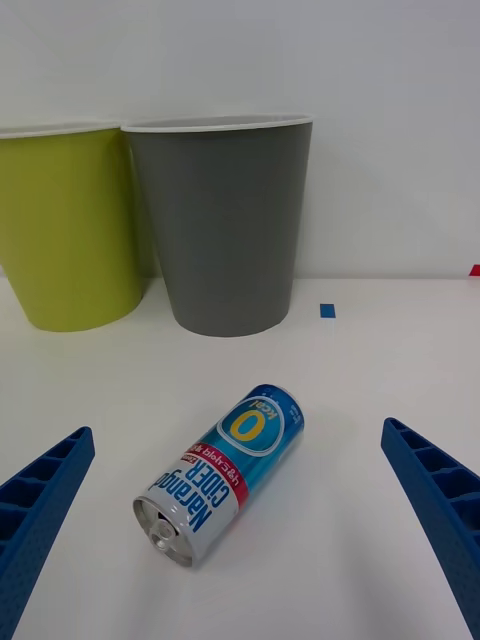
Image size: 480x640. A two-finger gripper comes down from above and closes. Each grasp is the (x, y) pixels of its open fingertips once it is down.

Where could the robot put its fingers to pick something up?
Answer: [[185, 444], [274, 518]]

